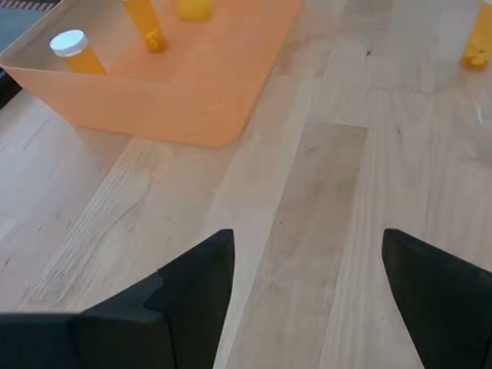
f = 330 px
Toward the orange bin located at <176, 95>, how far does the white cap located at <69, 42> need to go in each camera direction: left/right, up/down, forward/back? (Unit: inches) right 3.8 in, down 2.1 in, back 1.7 in
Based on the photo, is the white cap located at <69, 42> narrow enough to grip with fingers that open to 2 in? yep
